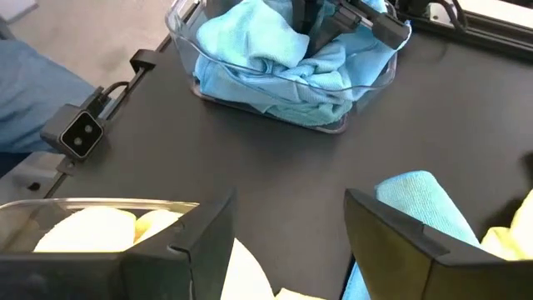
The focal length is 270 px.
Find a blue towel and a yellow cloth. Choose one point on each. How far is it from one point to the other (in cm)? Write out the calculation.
Blue towel: at (295, 87), depth ~ 28.7 cm
Yellow cloth: at (508, 242), depth ~ 29.5 cm
Offset in the image plane ~ 29.1 cm
Depth offset = 29.5 - 28.7 = 0.8 cm
Distance = sqrt(offset in the image plane**2 + depth offset**2) = sqrt(29.1**2 + 0.8**2) = 29.1 cm
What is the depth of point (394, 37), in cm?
25.8
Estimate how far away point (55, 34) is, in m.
1.535
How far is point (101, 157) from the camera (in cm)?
32.2
